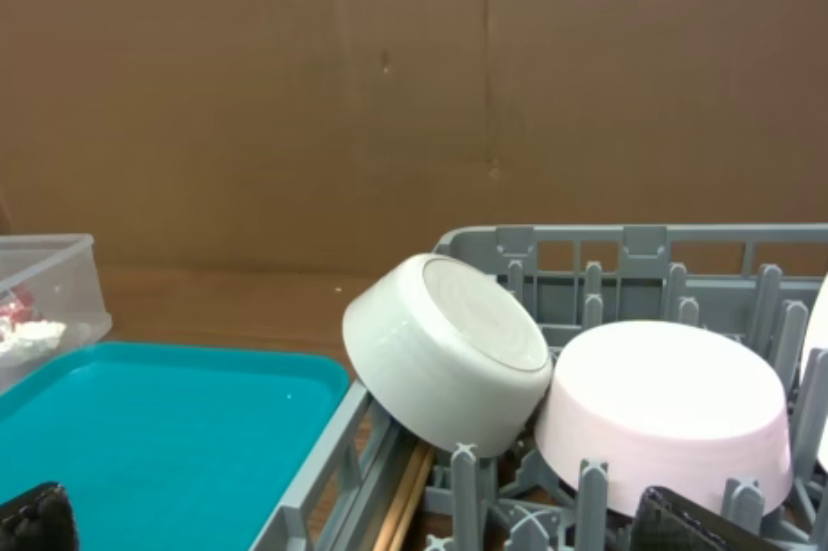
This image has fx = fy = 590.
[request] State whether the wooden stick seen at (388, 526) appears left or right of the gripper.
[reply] Easy: right.
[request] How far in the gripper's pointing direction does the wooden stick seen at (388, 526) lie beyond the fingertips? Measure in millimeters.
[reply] Still 146 mm.
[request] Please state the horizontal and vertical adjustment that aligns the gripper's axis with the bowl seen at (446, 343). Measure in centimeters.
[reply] To line the gripper up with the bowl seen at (446, 343) in its own frame, it should move 4.3 cm to the right and 5.7 cm down.
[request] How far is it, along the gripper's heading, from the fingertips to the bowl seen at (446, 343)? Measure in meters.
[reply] 0.163 m or so.
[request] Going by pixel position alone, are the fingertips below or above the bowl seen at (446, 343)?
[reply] In the image, the fingertips are below the bowl seen at (446, 343).
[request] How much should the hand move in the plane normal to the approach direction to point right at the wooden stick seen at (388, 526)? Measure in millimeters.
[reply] Go 18 mm to the right and 151 mm down.
